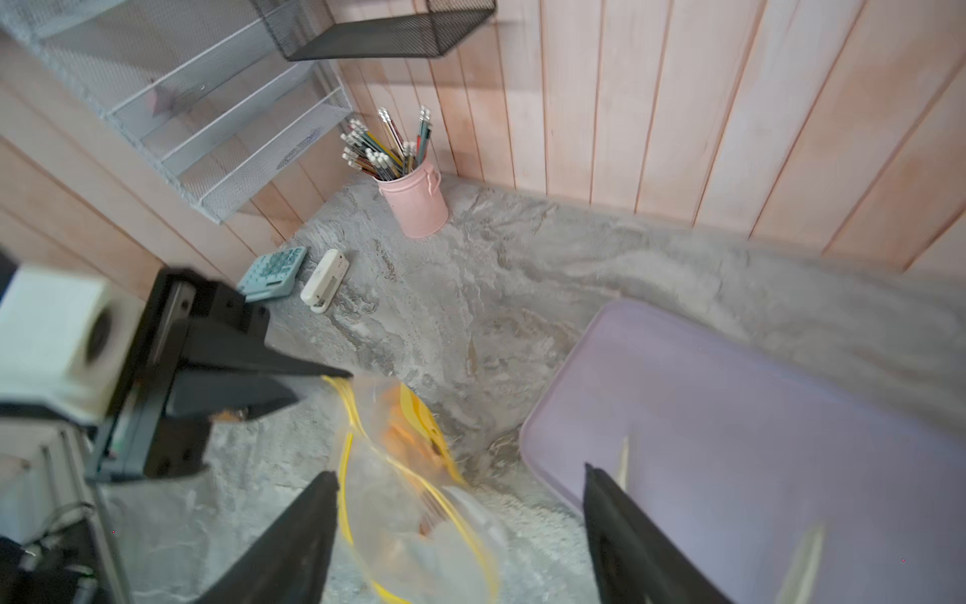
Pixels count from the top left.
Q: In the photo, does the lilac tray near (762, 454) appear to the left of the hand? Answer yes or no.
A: No
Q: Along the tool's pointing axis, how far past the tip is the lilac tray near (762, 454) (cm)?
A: About 15 cm
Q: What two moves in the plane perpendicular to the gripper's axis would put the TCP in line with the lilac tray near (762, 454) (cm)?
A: 26 cm to the right / 16 cm down
